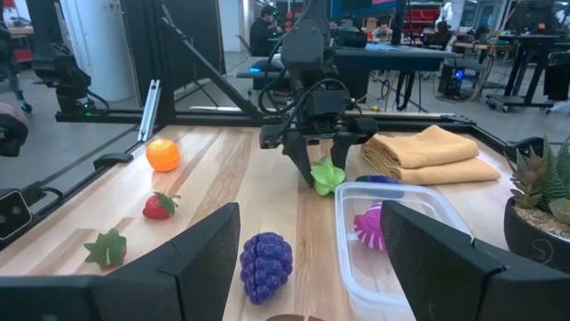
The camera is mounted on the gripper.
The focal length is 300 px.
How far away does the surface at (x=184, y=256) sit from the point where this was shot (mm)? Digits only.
65
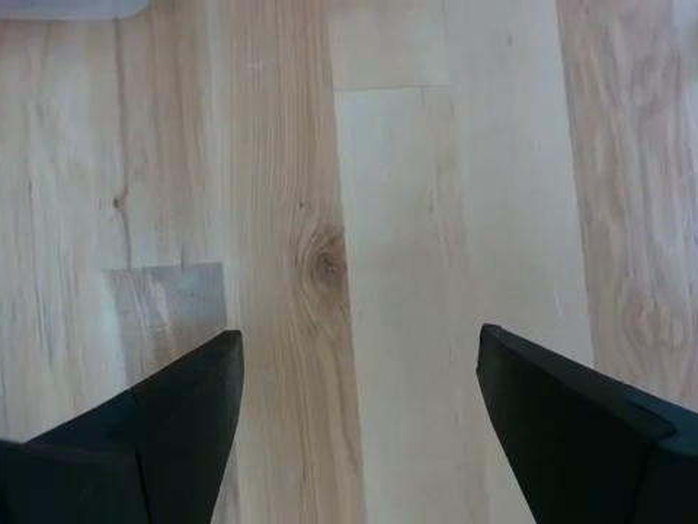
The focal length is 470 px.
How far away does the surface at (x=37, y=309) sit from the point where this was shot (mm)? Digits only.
155
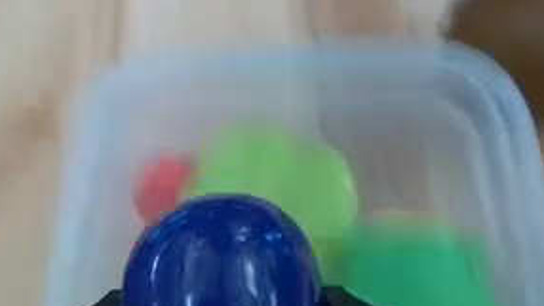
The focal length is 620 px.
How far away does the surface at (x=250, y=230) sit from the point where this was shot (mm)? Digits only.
91
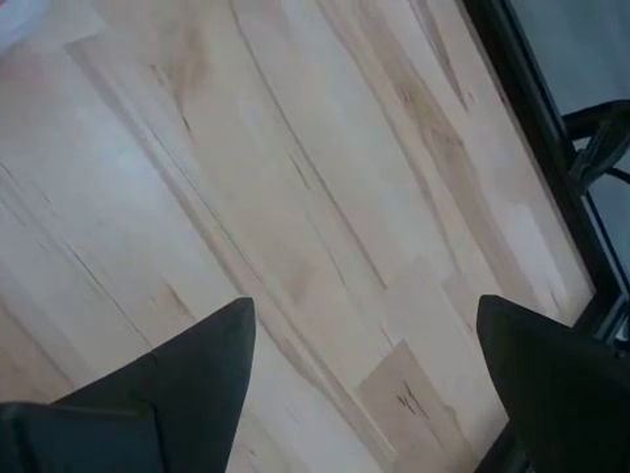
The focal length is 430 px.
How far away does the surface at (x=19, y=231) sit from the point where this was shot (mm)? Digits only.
171
